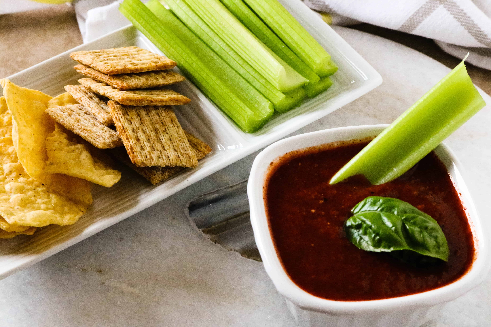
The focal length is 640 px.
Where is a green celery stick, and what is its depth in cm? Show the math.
Pixel: (416, 129)
Endpoints: (329, 182), (472, 85)
Apparent size = sqrt((472 - 329)^2 + (182 - 85)^2) = 173 px
Physical size: about 7.6 cm
Depth = focal length * physical size / apparent size = 640 * 7.6 / 173 = 28.1 cm
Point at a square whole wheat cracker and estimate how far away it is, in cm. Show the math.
Pixel: (133, 78)
Endpoints: (74, 68), (183, 80)
Apparent size = sqrt((183 - 74)^2 + (80 - 68)^2) = 110 px
Physical size: about 5.7 cm
Depth = focal length * physical size / apparent size = 640 * 5.7 / 110 = 33.2 cm
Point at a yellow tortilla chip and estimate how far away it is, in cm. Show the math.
Pixel: (76, 159)
Endpoints: (46, 140), (115, 182)
Apparent size = sqrt((115 - 46)^2 + (182 - 140)^2) = 81 px
Physical size: about 3.8 cm
Depth = focal length * physical size / apparent size = 640 * 3.8 / 81 = 30.0 cm
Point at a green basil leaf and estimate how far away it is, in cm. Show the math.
Pixel: (395, 229)
Endpoints: (351, 217), (447, 244)
Apparent size = sqrt((447 - 351)^2 + (244 - 217)^2) = 100 px
Physical size: about 4.0 cm
Depth = focal length * physical size / apparent size = 640 * 4.0 / 100 = 25.6 cm
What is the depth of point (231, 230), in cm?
32.0
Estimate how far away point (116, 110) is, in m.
0.311
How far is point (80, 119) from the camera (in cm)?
31.5
